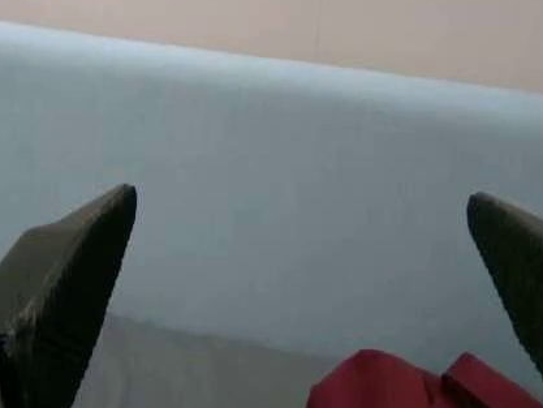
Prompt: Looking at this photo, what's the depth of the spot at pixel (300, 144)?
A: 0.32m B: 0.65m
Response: B

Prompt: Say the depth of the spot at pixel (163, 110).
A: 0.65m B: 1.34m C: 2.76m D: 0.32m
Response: A

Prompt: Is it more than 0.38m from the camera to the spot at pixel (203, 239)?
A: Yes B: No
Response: A

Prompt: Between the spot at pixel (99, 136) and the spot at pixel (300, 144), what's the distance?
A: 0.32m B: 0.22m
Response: A

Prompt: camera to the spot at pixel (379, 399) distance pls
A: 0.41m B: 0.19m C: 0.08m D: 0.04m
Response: A

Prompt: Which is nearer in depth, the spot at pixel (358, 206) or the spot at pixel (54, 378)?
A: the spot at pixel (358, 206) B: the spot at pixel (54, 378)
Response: B

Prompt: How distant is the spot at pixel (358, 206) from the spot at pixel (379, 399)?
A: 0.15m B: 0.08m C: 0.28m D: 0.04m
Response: C

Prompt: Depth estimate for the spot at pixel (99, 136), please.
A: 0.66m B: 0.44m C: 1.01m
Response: A

